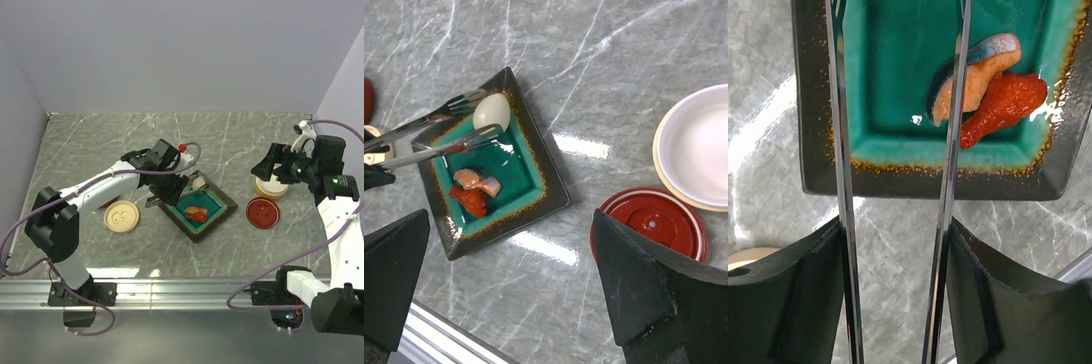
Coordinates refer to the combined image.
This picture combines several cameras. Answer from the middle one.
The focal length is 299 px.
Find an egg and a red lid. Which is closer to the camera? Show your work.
Egg: pixel (491, 111), depth ≈ 38.6 cm
Red lid: pixel (650, 224), depth ≈ 32.9 cm
Depths: 32.9 < 38.6
Closer to the camera: red lid
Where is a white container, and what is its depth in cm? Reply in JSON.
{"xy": [715, 144], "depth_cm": 29.6}
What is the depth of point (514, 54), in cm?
43.0
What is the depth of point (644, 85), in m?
0.347
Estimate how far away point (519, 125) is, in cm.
39.8
